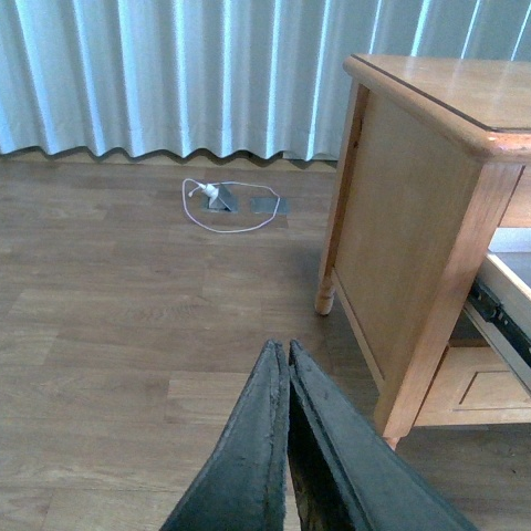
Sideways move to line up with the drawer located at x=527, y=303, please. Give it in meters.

right: 0.258 m

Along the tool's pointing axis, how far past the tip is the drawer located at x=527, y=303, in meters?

0.251 m

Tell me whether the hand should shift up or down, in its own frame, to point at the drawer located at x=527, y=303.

down

